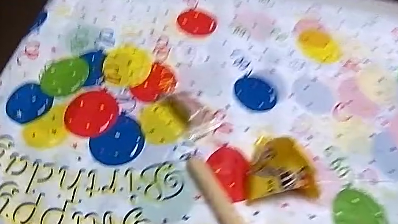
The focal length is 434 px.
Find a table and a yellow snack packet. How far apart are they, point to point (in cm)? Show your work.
Table: at (386, 7), depth ≈ 48.5 cm
Yellow snack packet: at (279, 169), depth ≈ 29.2 cm
Difference in the image plane ≈ 28.2 cm
Depth difference = 48.5 - 29.2 = 19.3 cm
Straight-line distance = √(difference in the image plane² + depth difference²) = √(28.2² + 19.3²) = 34.2 cm
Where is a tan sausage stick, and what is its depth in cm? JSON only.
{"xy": [222, 207], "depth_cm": 29.9}
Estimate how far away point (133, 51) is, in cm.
40.1
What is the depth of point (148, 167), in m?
0.322
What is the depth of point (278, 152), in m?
0.293
